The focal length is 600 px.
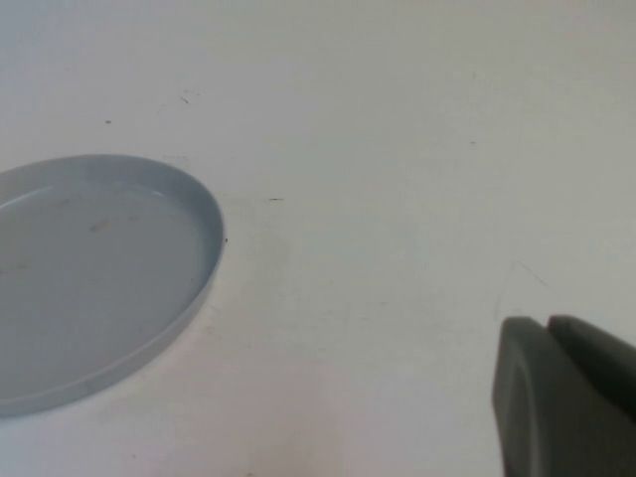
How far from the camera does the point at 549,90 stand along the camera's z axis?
0.461 meters

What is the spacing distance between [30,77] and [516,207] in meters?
0.387

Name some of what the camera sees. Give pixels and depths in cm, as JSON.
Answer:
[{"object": "grey-blue plate", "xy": [89, 268], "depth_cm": 31.9}]

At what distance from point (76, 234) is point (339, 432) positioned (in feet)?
0.625

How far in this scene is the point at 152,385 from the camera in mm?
266

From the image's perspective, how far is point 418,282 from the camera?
31.1 centimetres

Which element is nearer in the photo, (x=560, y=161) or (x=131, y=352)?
(x=131, y=352)

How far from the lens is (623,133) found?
41.5 centimetres

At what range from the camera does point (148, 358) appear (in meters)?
0.273

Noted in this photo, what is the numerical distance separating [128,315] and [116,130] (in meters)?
0.179

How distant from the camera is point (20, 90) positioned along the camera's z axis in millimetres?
468

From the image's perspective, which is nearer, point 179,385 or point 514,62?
point 179,385

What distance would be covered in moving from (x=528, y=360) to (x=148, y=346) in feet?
0.661

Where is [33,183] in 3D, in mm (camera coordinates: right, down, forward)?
(-168, -38, 368)

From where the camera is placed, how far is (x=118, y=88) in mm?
469

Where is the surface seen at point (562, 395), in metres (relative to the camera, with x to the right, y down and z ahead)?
(0.036, 0.021, 0.085)

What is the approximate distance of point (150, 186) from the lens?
36.6 cm

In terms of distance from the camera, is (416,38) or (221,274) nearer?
(221,274)
